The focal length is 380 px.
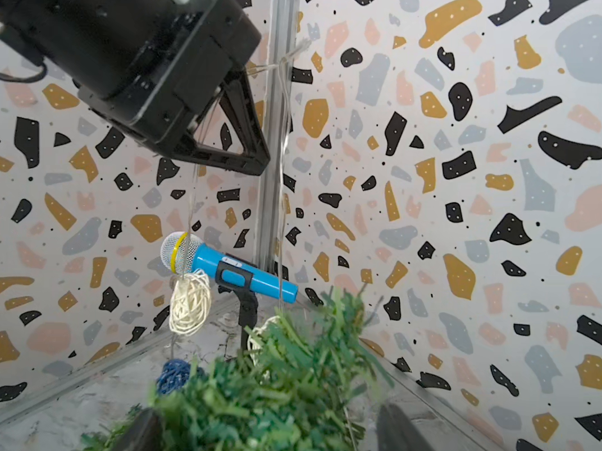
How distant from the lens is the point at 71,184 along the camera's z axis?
0.490 metres

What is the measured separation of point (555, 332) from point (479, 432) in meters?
0.180

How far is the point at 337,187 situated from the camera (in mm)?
655

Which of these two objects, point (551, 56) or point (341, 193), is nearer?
point (551, 56)

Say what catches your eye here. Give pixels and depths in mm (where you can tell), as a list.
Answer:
- blue ball [174,379]
- string light [188,305]
- blue mic [235,273]: 448 mm

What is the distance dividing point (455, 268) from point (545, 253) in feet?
0.359

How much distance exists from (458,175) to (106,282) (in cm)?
54.0

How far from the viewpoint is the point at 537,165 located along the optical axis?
455 millimetres

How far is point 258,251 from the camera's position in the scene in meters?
0.795

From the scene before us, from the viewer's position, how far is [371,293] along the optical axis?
0.662 metres

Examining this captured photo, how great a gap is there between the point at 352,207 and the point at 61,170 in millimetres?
439

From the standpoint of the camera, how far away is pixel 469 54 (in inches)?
18.45

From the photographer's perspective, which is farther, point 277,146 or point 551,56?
point 277,146

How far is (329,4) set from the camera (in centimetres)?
57.1

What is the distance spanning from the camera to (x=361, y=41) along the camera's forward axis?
0.555 meters

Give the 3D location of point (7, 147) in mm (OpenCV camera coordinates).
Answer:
(-354, -87, 422)

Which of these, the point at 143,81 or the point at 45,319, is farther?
the point at 45,319

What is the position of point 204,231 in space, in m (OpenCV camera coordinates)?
(-0.183, 0.010, 0.688)
